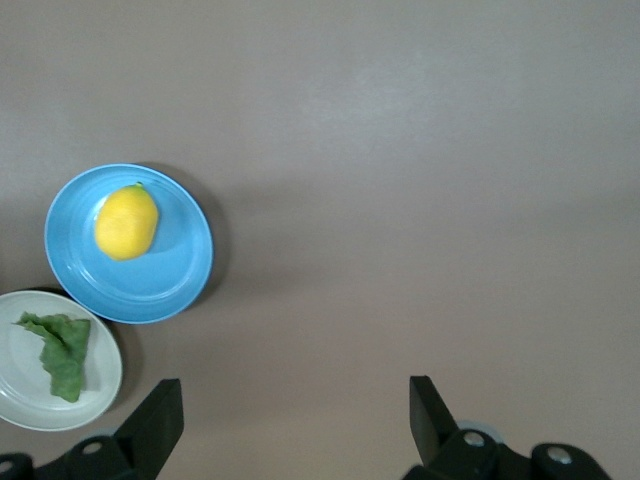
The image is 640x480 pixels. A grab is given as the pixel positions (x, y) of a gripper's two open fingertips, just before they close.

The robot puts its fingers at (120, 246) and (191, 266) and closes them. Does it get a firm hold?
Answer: No

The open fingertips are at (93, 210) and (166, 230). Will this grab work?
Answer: Yes

